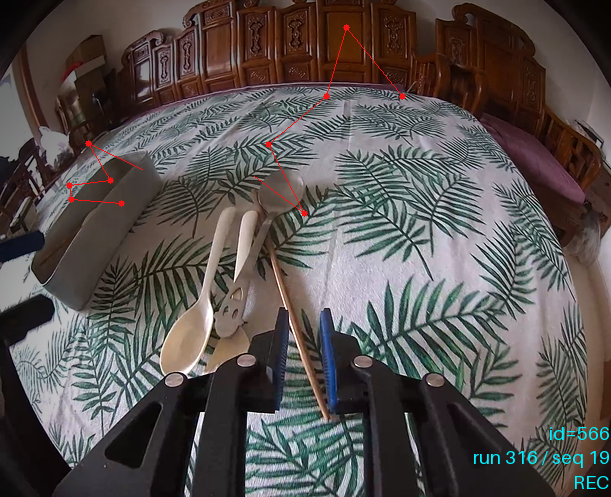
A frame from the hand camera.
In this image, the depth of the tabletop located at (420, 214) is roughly 20 cm.
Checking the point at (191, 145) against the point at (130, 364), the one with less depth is the point at (130, 364).
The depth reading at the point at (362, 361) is 8 cm.
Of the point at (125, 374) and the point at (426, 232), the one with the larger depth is the point at (426, 232).
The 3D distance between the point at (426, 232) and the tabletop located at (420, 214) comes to 2 cm.
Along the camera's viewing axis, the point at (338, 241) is 19 cm out.
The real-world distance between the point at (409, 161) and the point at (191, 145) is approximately 33 cm.
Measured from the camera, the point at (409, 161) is 25 cm away.
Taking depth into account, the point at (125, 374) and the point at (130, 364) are 1 cm apart.
